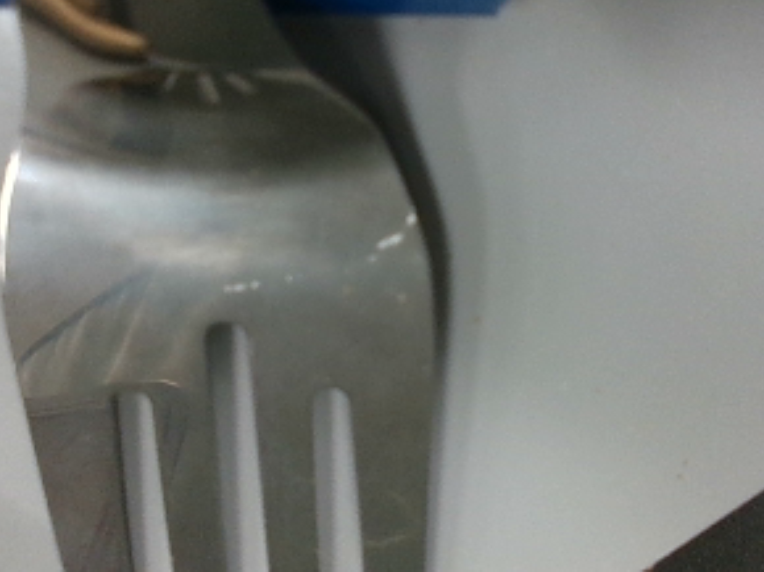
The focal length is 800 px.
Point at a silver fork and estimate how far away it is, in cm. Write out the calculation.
Pixel: (196, 188)
Edges: (3, 255), (425, 255)
Size in the image = 425 − 3 = 422 px
Actual size ≈ 3.8 cm
Depth = focal length × actual size / size in the image = 800 × 3.8 / 422 = 7.2 cm
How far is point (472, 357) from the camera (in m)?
0.090
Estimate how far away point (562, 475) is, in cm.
9.8
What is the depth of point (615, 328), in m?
0.090
